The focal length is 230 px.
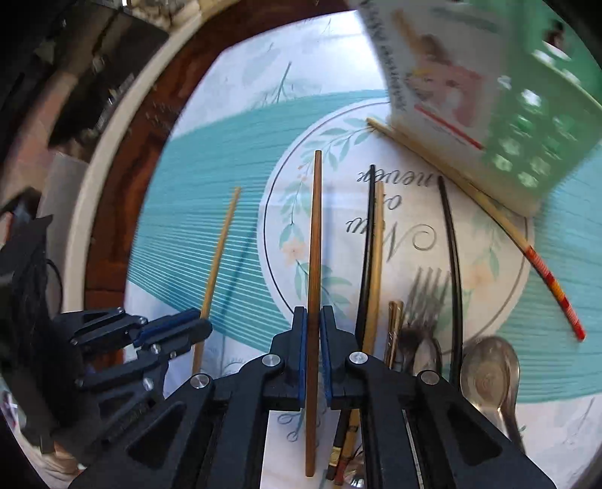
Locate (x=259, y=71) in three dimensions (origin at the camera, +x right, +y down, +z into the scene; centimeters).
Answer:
(-5.9, -24.1, 22.2)

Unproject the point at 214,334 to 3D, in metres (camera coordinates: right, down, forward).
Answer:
(-0.074, 0.063, 0.173)

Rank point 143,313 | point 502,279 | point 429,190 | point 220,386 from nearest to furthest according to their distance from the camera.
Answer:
point 220,386 < point 502,279 < point 429,190 < point 143,313

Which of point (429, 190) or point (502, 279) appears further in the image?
point (429, 190)

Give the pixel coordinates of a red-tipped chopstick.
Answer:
[546, 278]

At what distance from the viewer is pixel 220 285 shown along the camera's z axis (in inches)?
7.00

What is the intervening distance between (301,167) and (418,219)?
3.64 inches

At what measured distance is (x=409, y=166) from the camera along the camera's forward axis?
0.434 feet

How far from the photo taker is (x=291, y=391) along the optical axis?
71mm

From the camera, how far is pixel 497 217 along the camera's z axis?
10.4 cm

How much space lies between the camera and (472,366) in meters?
0.095

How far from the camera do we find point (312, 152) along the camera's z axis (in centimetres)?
16.4

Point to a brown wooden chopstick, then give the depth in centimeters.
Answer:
(315, 233), 13.4 centimeters

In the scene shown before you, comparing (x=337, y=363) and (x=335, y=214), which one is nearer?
(x=337, y=363)

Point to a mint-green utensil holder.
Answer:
(527, 124)

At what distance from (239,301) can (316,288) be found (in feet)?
0.234

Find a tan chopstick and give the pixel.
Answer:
[378, 245]

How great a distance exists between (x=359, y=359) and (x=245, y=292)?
4.26 inches

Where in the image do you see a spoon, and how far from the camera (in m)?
(489, 372), 0.089 m

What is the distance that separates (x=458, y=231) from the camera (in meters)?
0.114

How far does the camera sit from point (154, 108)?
378 mm

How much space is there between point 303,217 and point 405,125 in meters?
0.094

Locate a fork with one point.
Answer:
(429, 286)
